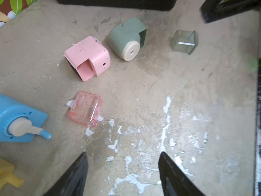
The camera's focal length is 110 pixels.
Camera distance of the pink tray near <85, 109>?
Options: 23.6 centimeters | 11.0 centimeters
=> 23.6 centimeters
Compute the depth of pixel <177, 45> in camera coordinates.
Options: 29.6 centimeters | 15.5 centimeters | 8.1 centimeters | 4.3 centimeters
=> 29.6 centimeters
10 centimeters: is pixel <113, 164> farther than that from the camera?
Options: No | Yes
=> Yes
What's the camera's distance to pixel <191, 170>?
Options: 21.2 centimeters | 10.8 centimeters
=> 21.2 centimeters
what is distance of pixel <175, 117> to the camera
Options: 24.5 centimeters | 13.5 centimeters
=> 24.5 centimeters
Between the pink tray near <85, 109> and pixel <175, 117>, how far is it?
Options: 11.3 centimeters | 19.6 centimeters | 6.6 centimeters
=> 19.6 centimeters
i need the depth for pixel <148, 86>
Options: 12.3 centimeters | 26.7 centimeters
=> 26.7 centimeters
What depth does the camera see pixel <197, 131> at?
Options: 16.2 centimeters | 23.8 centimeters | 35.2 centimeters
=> 23.8 centimeters
